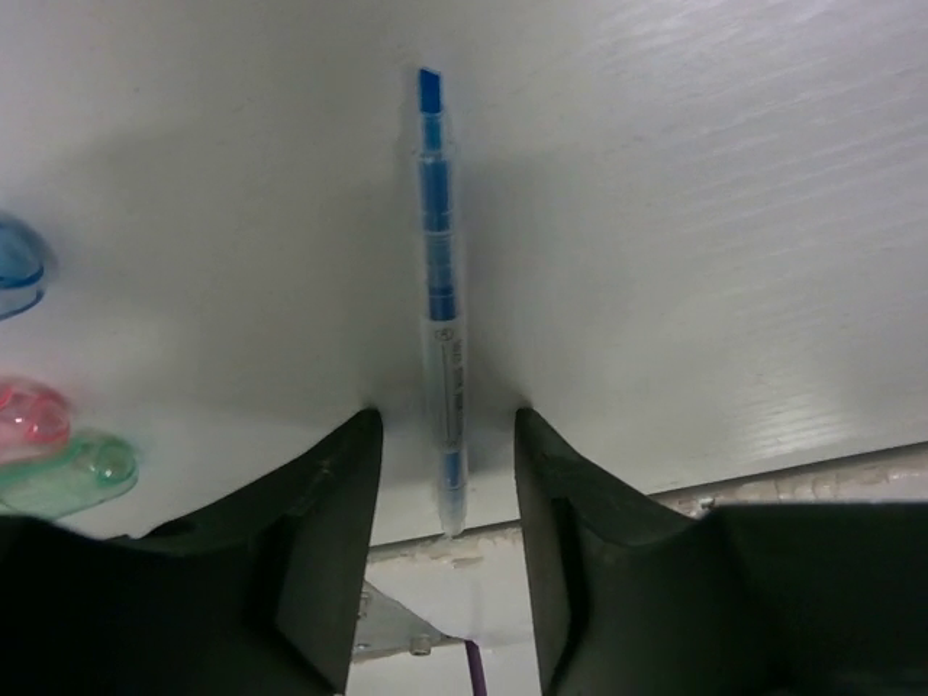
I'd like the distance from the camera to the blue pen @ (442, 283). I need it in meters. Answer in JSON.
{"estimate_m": 0.109}
